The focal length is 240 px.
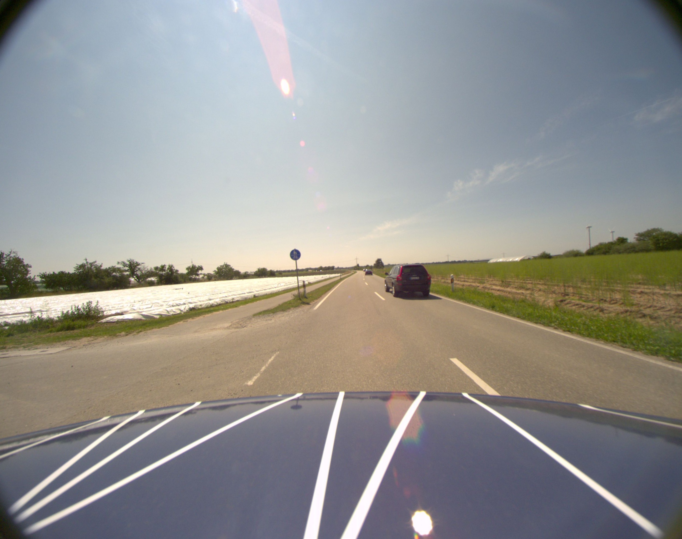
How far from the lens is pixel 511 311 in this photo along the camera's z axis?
775cm

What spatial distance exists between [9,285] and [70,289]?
9.38 m

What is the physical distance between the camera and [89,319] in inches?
437

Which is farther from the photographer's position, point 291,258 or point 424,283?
point 291,258

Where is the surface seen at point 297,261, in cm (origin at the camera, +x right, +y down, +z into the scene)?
(-240, -57, 1276)

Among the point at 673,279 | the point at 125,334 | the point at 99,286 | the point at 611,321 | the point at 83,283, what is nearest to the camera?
the point at 611,321

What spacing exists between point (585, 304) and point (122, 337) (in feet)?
53.4

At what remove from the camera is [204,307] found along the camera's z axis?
15909 mm

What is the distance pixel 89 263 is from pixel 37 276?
1145cm

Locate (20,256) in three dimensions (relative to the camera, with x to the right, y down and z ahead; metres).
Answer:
(-64.89, -3.10, 48.30)

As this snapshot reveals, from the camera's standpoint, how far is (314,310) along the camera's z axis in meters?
9.86

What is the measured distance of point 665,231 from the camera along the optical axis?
70.6m

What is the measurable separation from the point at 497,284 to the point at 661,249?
98.1 meters

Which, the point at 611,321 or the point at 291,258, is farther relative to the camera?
the point at 291,258

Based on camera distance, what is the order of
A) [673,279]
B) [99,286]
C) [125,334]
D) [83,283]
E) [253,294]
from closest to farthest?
1. [125,334]
2. [673,279]
3. [253,294]
4. [83,283]
5. [99,286]

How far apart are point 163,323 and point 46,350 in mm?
3368

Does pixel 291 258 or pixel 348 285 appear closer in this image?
pixel 291 258

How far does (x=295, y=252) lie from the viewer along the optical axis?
12.8m

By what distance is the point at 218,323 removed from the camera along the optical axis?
9.03m

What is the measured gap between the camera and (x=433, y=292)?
9769 mm

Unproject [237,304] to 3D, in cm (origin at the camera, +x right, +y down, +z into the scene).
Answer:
(-692, 216, 1589)

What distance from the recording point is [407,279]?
32.7 feet

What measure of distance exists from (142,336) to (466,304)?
1203 cm
